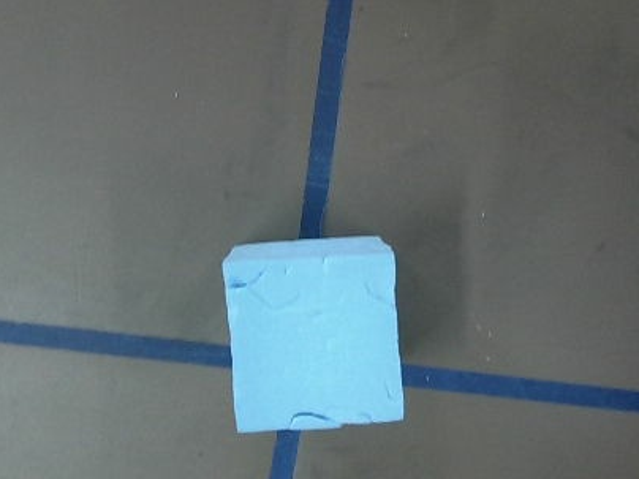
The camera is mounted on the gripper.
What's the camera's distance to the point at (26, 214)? ~30.4 centimetres
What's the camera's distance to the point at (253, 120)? ~30.1 centimetres
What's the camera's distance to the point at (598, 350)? ~31.5 centimetres
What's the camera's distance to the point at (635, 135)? ~30.4 centimetres
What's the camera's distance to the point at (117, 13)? ~29.6 centimetres
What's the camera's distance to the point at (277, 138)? ~30.2 centimetres
